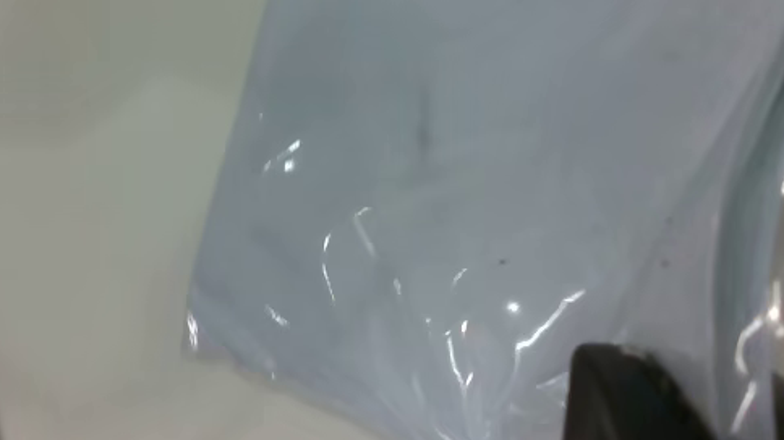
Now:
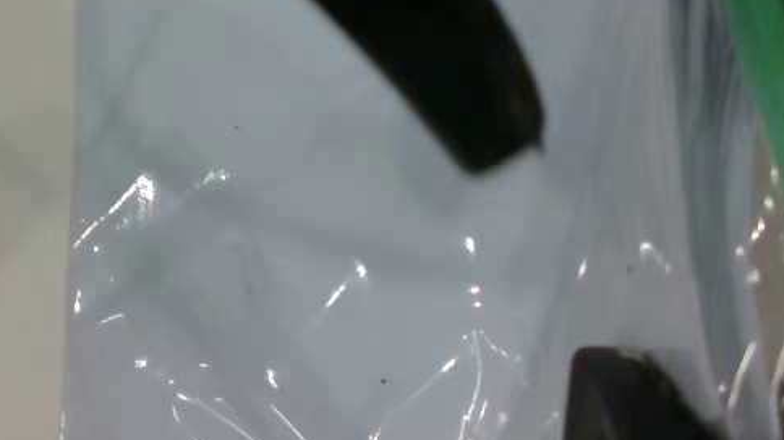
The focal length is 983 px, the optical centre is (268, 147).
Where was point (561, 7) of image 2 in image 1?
out of view
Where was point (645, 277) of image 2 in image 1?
[770, 77]
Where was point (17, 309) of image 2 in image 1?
[147, 144]
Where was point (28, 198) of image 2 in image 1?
[148, 40]
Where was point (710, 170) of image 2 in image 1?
out of view
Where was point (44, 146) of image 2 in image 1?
out of view
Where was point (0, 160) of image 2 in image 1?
[117, 6]
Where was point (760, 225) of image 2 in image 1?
out of view
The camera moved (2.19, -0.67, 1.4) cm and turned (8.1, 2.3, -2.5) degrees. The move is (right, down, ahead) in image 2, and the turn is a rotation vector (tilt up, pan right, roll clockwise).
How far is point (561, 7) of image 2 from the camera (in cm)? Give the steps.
Same point in image 1: out of view, so can't triangulate
Depth by eye ~ 23.4 cm
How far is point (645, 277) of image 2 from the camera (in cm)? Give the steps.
Same point in image 1: (770, 77)
Lens distortion: small
Corrected for the turn = (770, 77) rotated by (-8.1, -2.3, 2.5) degrees = (721, 237)
Disparity in x = 721 - 645 = 76 px
Pixels from centre = 721 - 268 = 453 px
Depth = (focal length * move right - pixels from centre * move ahead) / disparity = (983 * 2.19 - 453 * 1.4) / 76 = (2152.77 - 634.2) / 76 = 1518.57 / 76 = 20.0 cm
